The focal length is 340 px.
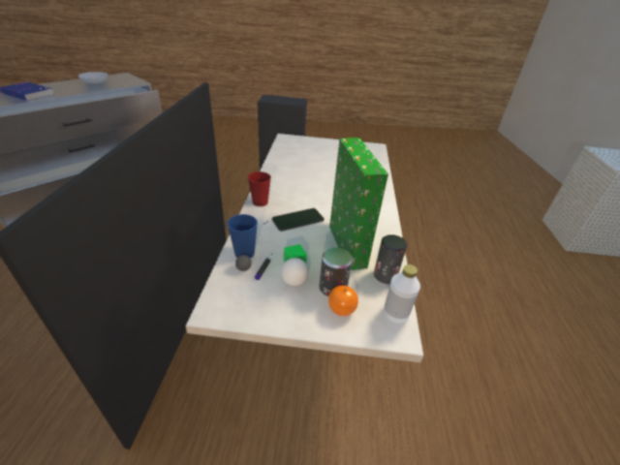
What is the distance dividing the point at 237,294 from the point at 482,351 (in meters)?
1.363

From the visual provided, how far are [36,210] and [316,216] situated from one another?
0.723m

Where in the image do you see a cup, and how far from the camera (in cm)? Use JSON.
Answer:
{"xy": [243, 237], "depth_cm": 89.7}

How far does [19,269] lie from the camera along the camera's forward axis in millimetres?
707

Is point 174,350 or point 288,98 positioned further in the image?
point 288,98

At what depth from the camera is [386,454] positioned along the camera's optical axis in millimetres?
1279

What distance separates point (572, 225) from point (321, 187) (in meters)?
1.981

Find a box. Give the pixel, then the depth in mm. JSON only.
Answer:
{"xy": [356, 200], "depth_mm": 828}

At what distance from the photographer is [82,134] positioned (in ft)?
5.689

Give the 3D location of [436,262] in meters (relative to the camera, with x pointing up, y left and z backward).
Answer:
(-0.186, -0.795, -2.165)

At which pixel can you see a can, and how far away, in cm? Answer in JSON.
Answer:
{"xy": [389, 258], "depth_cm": 85.7}

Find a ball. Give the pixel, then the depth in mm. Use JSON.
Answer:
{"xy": [294, 271], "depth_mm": 845}

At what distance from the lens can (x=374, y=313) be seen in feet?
2.732

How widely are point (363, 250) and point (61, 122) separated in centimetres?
162.5

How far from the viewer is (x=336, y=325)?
0.797 meters

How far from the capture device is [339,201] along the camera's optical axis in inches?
38.18

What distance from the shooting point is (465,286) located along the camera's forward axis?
200.9 cm

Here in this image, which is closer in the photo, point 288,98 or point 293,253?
point 293,253

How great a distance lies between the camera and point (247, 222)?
3.124 ft

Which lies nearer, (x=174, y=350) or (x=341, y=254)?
(x=341, y=254)

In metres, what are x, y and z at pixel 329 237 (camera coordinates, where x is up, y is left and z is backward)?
(-0.016, -0.061, -1.058)
